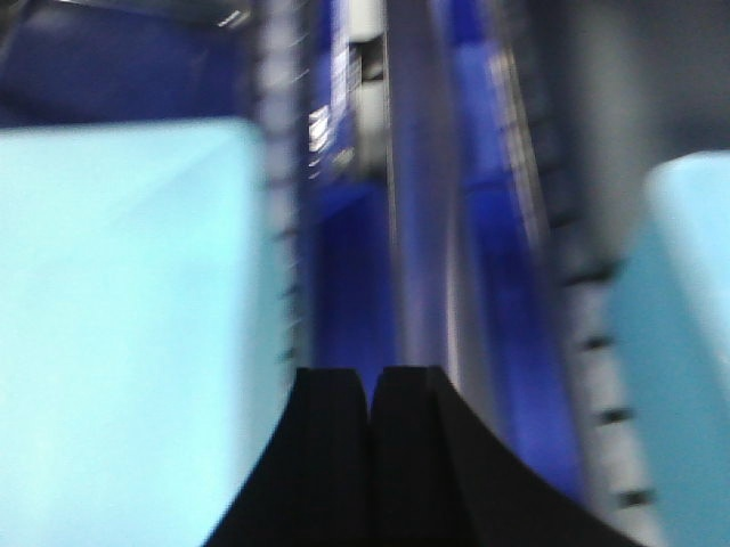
Give the depth of the point at <600, 270> relative to the camera. I need it in centimeters.
30.0 cm
How much is the distance from the point at <598, 278> to the point at <659, 369>? I need it in centimeters.
7.3 cm
Compute the depth of the point at <462, 364> in camera coordinates. I need it in centimeters.
25.5 cm
Which one's further back, the point at <306, 64> or the point at <603, 386>?
the point at <306, 64>
How far apart are the point at <603, 386> and the point at <306, 64> in real space, point to point? I need it in centimeters.
28.8 cm
What's the camera's distance to the point at <659, 369>? I need it in centimeters.
23.3 cm
What distance separates the point at <598, 278> from the camera? I need it in centimeters.
29.8 cm
Using depth, how far is the point at <600, 270> from the point at <462, 364>? I need it in centimeters.
10.1 cm
